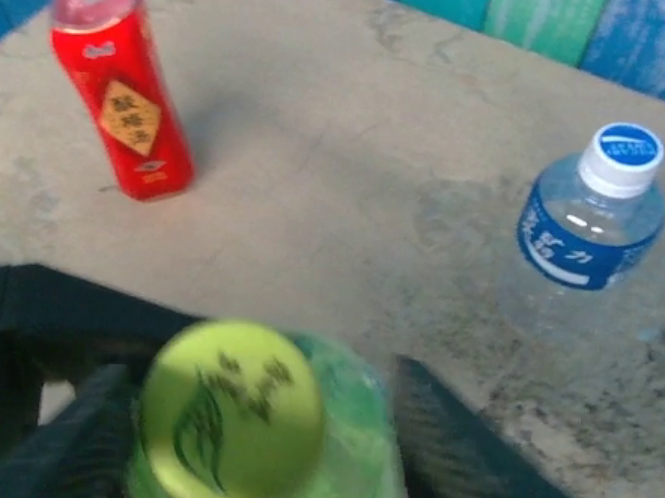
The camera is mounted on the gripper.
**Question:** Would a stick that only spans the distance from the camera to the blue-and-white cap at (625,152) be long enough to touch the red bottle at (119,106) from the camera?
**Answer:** no

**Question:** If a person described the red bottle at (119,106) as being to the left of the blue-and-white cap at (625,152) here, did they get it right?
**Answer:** yes

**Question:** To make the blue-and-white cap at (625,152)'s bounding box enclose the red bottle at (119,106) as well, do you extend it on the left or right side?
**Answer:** left

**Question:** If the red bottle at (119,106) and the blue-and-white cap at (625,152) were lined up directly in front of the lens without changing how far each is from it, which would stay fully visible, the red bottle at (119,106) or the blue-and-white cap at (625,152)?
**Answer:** the blue-and-white cap

